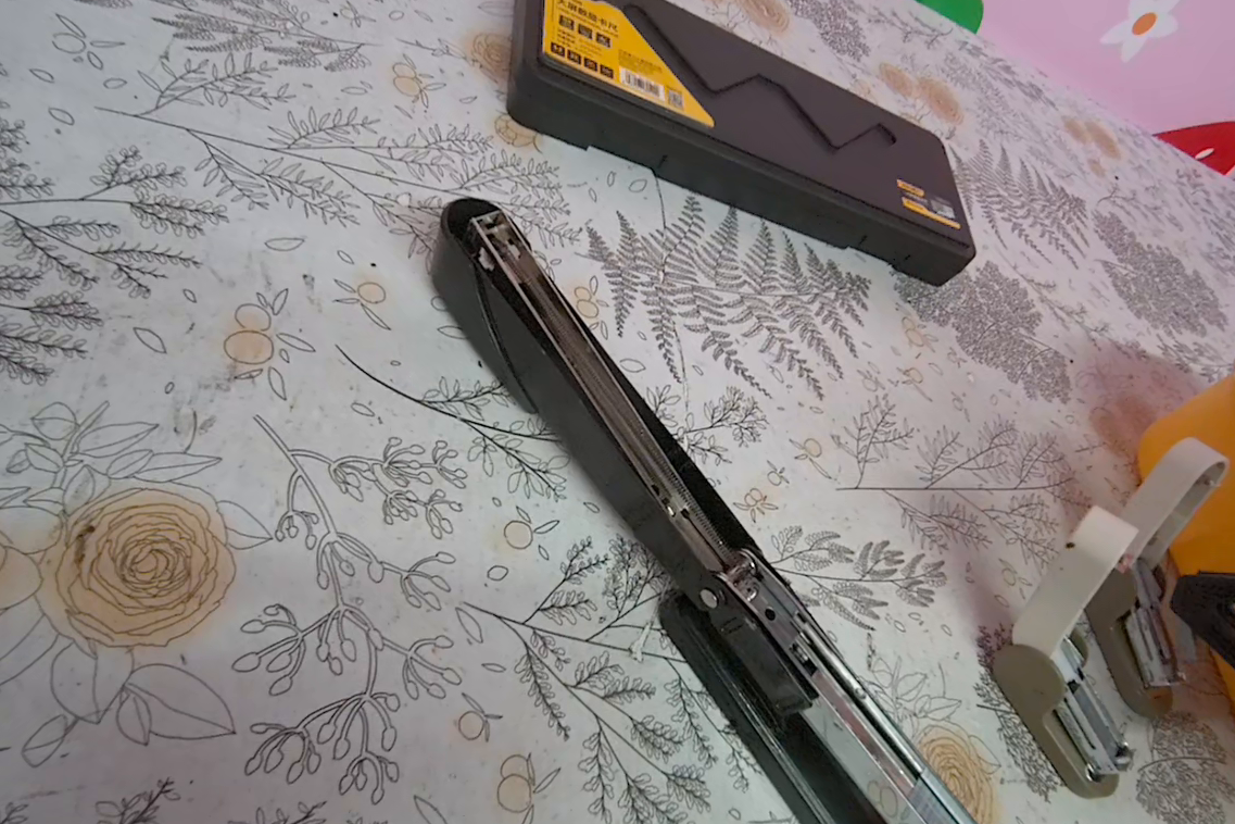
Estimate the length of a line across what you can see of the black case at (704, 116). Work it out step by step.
Actual size ~ 24.9 cm
Edge pixels: (514, 22), (974, 251)
Size in the image = sqrt((974 - 514)**2 + (251 - 22)**2) = 514 px
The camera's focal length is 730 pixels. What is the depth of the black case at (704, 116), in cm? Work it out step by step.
Depth = focal length * actual size / size in the image = 730 * 24.9 / 514 = 35.4 cm
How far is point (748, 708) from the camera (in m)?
0.230
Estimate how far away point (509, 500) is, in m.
0.233
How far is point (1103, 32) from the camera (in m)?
0.638
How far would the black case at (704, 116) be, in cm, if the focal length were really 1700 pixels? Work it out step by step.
Depth = focal length * actual size / size in the image = 1700 * 24.9 / 514 = 82.4 cm
